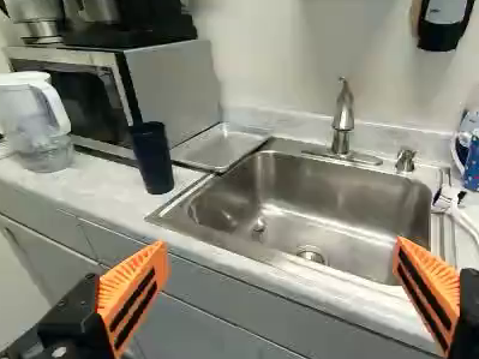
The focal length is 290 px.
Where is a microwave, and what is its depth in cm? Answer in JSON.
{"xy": [112, 90], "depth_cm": 72.3}
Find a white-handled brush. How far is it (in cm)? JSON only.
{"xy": [448, 198], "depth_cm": 61.2}
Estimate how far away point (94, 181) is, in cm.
77.1
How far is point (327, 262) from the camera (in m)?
0.80
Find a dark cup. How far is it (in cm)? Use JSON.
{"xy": [149, 136], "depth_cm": 63.0}
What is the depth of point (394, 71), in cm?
80.9
